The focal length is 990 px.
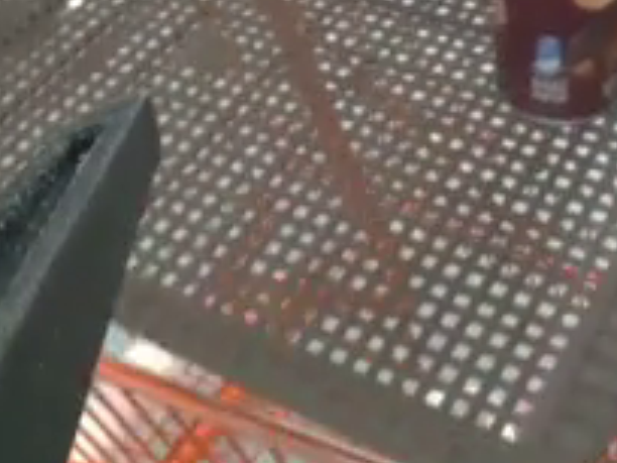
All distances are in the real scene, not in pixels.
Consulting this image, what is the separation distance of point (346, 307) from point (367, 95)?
12.6cm

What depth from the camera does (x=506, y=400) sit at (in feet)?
1.18

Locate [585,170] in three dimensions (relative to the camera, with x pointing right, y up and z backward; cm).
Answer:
(12.4, 2.7, -42.9)

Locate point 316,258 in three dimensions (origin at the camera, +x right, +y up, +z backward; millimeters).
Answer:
(5, -11, -425)

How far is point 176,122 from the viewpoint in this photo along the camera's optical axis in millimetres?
494

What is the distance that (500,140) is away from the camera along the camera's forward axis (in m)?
0.45

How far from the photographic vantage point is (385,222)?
0.43 m

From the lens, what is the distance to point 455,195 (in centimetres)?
43.3

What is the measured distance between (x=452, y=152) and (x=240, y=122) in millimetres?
107

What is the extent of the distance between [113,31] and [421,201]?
0.21 m

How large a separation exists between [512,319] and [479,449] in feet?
0.36

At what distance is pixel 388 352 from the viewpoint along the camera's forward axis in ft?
1.27

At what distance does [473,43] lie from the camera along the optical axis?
499 millimetres

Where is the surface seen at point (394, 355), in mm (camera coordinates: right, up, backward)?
(35, -48, -385)

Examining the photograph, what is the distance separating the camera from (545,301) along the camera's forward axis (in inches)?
15.28

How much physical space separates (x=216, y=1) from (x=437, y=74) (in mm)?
141

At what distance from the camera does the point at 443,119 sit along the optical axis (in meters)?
0.47
